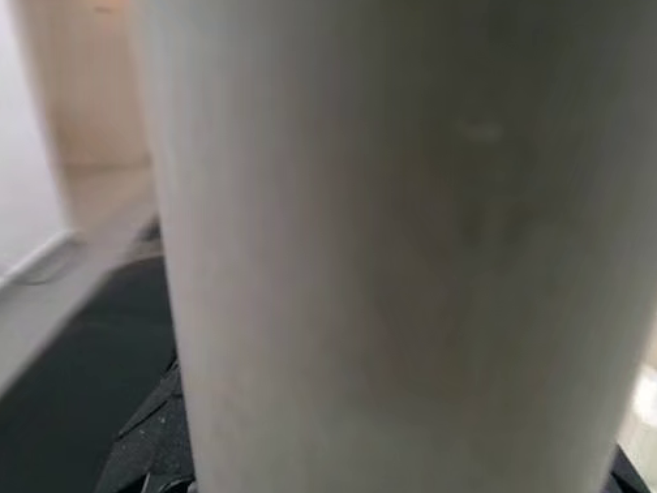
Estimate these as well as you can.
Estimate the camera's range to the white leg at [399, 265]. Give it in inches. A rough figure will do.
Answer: I'd estimate 2 in.
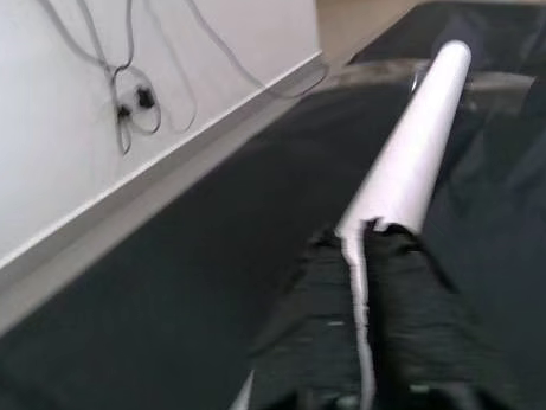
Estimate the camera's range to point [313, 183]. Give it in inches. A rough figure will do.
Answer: I'd estimate 11 in.
